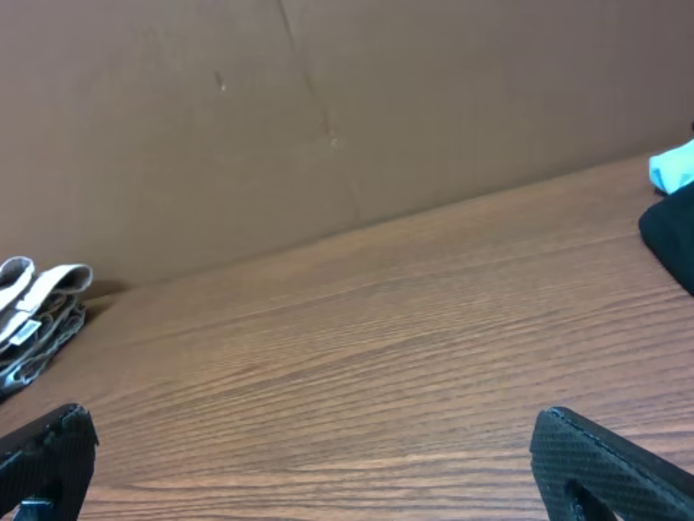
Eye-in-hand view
> What's the additional depth of point (x=15, y=212) compared with point (x=349, y=123)?
[A] 6.6 centimeters
[B] 10.4 centimeters
[B] 10.4 centimeters
> What's the additional depth of point (x=223, y=115) compared with point (x=564, y=229)?
[A] 4.6 centimeters
[B] 8.9 centimeters
[B] 8.9 centimeters
> Point (x=181, y=301) is how far from the camera?
[A] 30.4 centimeters
[B] 7.0 centimeters
[C] 63.4 centimeters
[D] 14.5 centimeters
[C] 63.4 centimeters
> Estimate how far from the lens point (x=166, y=316) is.
[A] 60.6 centimeters
[B] 175.0 centimeters
[C] 35.7 centimeters
[D] 103.0 centimeters
[A] 60.6 centimeters
> Depth of point (x=456, y=178) from the viewer?
[A] 60.3 centimeters
[B] 99.9 centimeters
[A] 60.3 centimeters
